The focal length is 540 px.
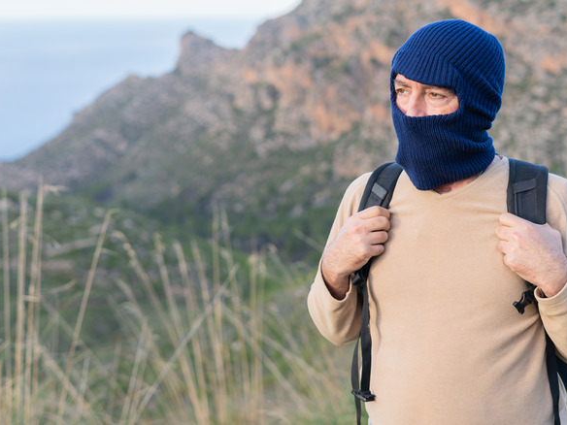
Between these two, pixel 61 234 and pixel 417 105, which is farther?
pixel 61 234

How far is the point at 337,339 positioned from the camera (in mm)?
1775

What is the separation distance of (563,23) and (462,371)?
35.9 m

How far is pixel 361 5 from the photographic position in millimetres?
47923

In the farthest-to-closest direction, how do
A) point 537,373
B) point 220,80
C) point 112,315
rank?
point 220,80 → point 112,315 → point 537,373

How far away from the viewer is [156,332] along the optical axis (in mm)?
9902

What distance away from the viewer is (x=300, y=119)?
48.1m

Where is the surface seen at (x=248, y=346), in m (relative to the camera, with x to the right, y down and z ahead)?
(-0.58, 2.20, 8.86)

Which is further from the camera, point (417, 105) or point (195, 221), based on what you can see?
point (195, 221)

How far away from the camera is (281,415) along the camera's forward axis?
322 cm

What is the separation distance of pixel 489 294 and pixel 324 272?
472 mm

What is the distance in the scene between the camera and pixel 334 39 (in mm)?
47708

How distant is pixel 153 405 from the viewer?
6454 mm

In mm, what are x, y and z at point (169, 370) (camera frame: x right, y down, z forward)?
(-695, 962, 3319)

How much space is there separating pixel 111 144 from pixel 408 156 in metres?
62.4

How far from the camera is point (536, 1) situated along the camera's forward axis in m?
33.9

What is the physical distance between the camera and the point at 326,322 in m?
1.71

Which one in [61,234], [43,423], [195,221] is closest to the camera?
[43,423]

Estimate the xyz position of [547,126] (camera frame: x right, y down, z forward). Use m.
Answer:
(12.61, -4.11, 25.54)

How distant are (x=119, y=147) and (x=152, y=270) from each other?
49.2 m

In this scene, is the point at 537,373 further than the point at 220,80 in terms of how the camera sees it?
No

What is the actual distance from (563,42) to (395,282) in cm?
3433

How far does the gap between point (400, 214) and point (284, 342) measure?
5.65 metres
